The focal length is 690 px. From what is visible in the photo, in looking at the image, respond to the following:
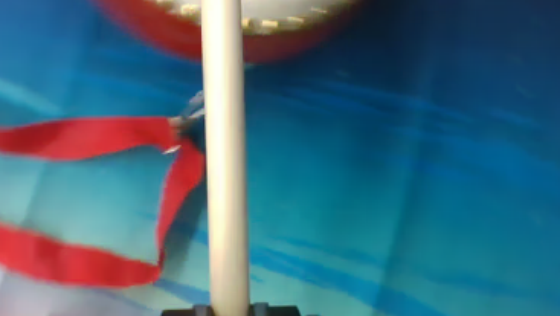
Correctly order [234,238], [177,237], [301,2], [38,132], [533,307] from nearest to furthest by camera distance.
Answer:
[234,238], [301,2], [38,132], [177,237], [533,307]

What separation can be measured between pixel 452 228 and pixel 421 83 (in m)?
0.10

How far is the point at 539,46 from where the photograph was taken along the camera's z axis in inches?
18.78

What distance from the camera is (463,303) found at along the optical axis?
1.510 feet

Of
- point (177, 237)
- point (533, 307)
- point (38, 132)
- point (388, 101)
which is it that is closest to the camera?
point (38, 132)

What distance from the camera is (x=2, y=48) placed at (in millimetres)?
378

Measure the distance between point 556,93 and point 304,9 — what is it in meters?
0.24

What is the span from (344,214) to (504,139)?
123mm

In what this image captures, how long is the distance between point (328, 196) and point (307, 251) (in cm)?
3.6

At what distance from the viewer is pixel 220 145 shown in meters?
0.16

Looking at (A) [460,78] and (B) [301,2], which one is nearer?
(B) [301,2]

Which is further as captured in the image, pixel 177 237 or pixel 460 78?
pixel 460 78

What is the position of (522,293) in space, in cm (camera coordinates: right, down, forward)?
(16.0, 8.9, 47.2)

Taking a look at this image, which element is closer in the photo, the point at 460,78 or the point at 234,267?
the point at 234,267

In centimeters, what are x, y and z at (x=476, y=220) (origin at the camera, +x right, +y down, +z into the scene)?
(12.9, 4.1, 46.3)

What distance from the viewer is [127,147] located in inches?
15.46

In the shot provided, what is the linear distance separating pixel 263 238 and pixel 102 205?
0.322ft

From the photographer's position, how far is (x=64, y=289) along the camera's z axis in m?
0.39

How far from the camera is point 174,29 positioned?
1.045 ft

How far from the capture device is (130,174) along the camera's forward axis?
0.40m

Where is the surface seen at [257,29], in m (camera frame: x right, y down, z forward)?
(-0.010, -0.059, 0.314)

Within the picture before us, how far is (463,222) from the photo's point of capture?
460 millimetres

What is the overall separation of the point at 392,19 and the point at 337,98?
0.06 meters
